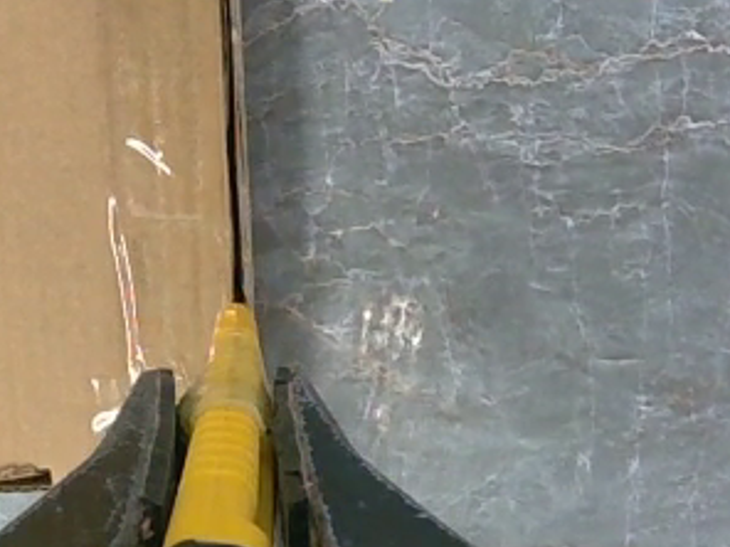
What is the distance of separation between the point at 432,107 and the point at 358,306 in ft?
0.162

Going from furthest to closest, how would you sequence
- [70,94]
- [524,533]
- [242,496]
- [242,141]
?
[524,533] → [242,141] → [70,94] → [242,496]

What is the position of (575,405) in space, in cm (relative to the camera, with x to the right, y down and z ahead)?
(4.9, 3.2, 23.8)

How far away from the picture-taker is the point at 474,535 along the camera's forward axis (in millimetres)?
239

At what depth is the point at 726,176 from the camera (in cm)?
23.6

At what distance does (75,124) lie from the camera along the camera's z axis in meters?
0.189

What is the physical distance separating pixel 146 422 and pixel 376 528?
4.2 centimetres

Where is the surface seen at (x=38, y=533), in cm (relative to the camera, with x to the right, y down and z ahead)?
(-3.0, 2.4, 8.5)

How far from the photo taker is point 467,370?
0.768ft

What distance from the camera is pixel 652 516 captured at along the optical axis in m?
0.243

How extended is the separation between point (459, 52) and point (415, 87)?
0.042ft

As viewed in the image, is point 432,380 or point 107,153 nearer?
point 107,153

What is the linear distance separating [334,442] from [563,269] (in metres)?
0.131

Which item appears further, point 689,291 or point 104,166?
point 689,291

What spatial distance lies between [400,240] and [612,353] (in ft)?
0.188

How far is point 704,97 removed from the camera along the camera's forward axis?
233mm

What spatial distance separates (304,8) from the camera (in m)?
0.221

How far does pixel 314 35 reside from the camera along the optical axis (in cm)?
22.2

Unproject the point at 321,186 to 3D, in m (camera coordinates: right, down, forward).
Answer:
(-0.011, -0.020, 0.225)

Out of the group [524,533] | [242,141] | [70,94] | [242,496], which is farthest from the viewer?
[524,533]

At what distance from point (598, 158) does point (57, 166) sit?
12.3cm

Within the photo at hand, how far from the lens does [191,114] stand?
0.191 meters

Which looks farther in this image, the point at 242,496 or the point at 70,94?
the point at 70,94
